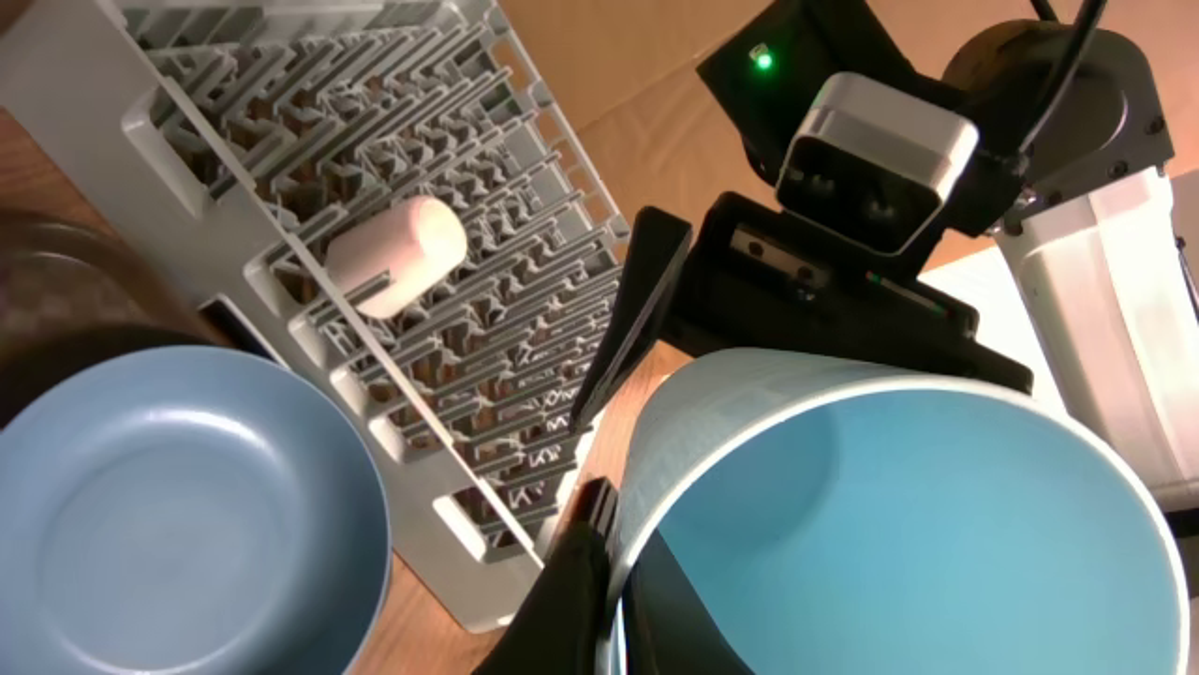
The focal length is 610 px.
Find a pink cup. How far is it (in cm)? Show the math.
Location: (399, 254)
Opposite edges: (373, 216), (423, 291)
Size in the image = √((423 - 373)² + (291 - 216)²) = 90 px
Physical size ≈ 6.3 cm
Distance from the camera = focal length × physical size / size in the image = 610 × 6.3 / 90 = 42.7 cm
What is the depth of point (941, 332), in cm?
20.2
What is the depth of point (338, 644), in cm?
34.3
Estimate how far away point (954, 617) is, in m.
0.130
